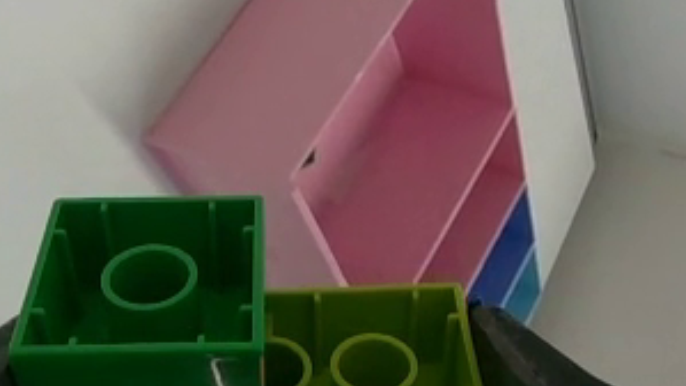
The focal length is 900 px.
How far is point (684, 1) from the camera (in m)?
0.776
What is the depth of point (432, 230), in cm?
47.1
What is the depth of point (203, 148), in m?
0.351
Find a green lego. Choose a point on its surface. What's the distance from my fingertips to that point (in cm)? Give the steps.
Where the fingertips would meet: at (270, 317), depth: about 14.9 cm
Green lego: at (136, 341), depth: about 12.6 cm
Ahead = object depth - fingertip depth = 12.6 - 14.9 = -2.3 cm
Right of the fingertips: about -1.8 cm
Down from the fingertips: about 0.0 cm
Distance = sqrt(ahead^2 + right^2 + down^2) = sqrt((-2.3)^2 + (-1.8)^2 + 0.0^2) = 2.9 cm
